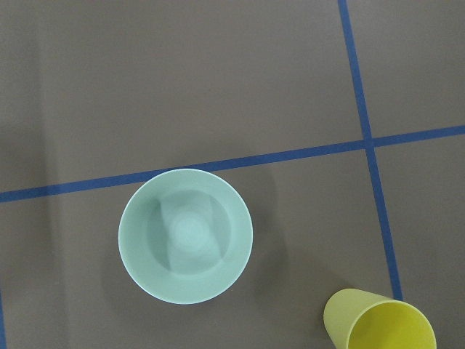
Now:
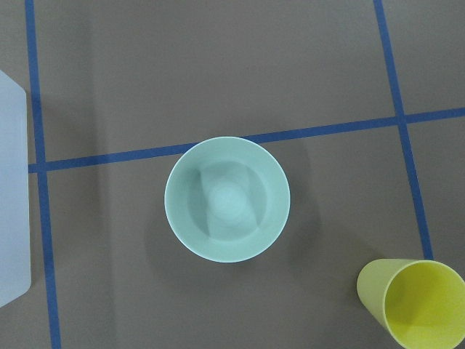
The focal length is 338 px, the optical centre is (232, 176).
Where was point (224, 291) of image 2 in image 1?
[186, 327]
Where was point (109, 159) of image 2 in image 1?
[60, 190]
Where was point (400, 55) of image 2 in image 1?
[368, 76]
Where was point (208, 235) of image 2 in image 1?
[168, 269]
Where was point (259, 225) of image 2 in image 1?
[222, 256]
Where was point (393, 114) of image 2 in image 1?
[361, 137]
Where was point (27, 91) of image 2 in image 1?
out of view
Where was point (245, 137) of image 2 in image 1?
[208, 163]
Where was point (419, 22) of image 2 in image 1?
[387, 40]
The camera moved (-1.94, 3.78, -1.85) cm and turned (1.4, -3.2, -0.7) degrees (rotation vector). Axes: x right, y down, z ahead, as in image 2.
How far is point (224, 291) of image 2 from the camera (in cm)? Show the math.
In image 1: (186, 327)
Lens distortion: small
Without the rotation = (186, 327) rotated by (-1.4, 3.2, 0.7) degrees = (203, 336)
Shift in y = 336 - 291 = 45 px
Pixels from centre = 336 - 176 = 160 px
Depth = (focal length · move down - pixels from centre · move ahead) / shift = (338 · 3.78 - 160 · (-1.85)) / 45 = (1277.64 - (-296)) / 45 = 1573.64 / 45 = 35.0 cm
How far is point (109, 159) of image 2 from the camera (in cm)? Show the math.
In image 1: (60, 190)
Lens distortion: small
Without the rotation = (60, 190) rotated by (-1.4, 3.2, 0.7) degrees = (83, 196)
Shift in y = 196 - 159 = 37 px
Pixels from centre = 196 - 176 = 20 px
Depth = (focal length · move down - pixels from centre · move ahead) / shift = (338 · 3.78 - 20 · (-1.85)) / 37 = (1277.64 - (-37)) / 37 = 1314.64 / 37 = 35.5 cm
